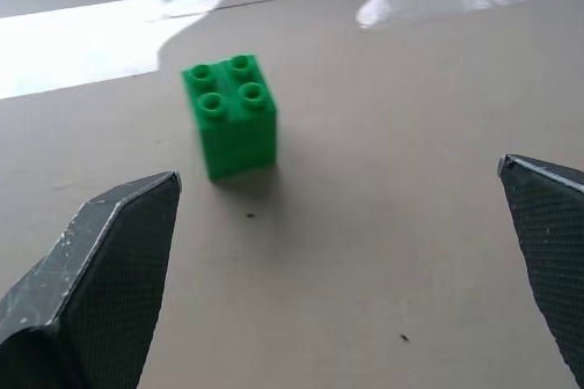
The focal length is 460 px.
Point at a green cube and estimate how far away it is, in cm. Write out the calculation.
Pixel: (228, 115)
Edges: (221, 61), (249, 169)
Size in the image = √((249 − 221)² + (169 − 61)²) = 112 px
Physical size ≈ 4.1 cm
Distance = focal length × physical size ÷ size in the image = 460 × 4.1 ÷ 112 = 16.8 cm
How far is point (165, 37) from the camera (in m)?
0.209
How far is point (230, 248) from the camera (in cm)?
15.8
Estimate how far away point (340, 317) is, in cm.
14.7
